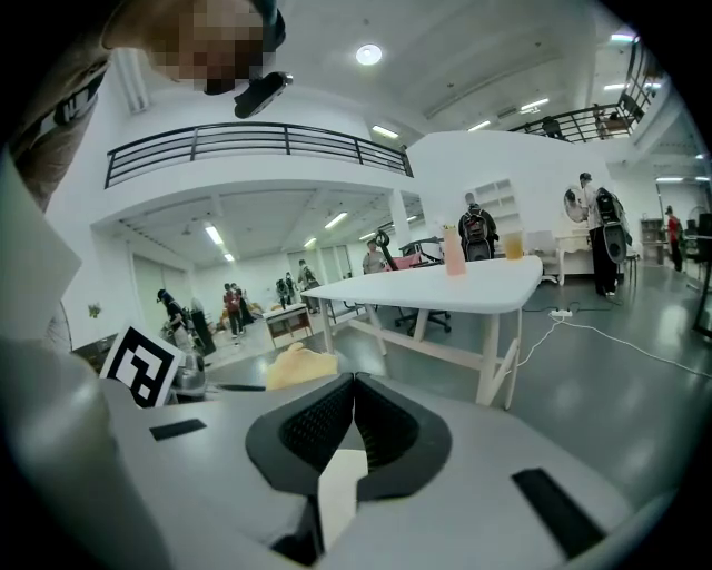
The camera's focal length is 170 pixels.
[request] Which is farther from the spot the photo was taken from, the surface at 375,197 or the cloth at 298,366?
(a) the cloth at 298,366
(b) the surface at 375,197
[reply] (b) the surface at 375,197
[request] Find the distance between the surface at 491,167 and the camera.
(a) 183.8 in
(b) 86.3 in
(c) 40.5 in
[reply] (b) 86.3 in
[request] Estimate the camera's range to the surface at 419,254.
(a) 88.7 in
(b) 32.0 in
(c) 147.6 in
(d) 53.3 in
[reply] (a) 88.7 in
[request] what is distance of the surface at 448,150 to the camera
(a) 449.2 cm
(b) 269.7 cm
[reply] (b) 269.7 cm
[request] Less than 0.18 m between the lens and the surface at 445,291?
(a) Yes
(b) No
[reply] (b) No
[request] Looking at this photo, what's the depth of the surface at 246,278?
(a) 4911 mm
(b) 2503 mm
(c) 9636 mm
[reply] (a) 4911 mm
